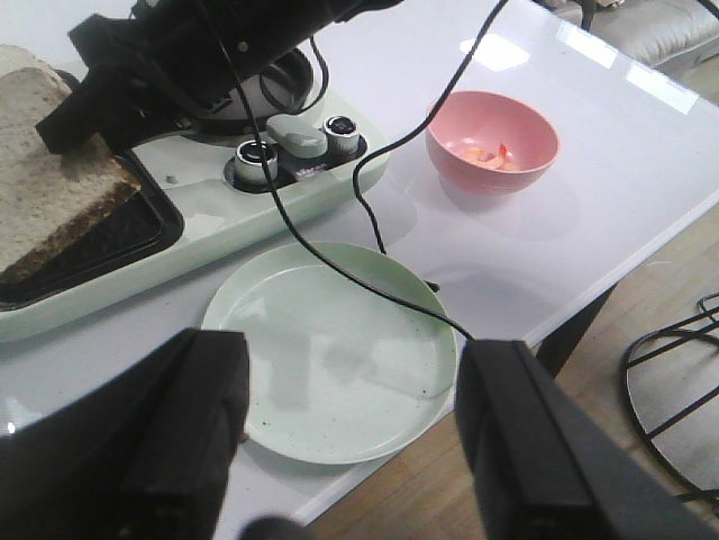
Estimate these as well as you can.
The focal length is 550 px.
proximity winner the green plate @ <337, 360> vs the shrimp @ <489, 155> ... the green plate
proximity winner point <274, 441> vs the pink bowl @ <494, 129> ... point <274, 441>
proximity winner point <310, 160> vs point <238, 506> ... point <238, 506>
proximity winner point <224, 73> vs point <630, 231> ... point <224, 73>
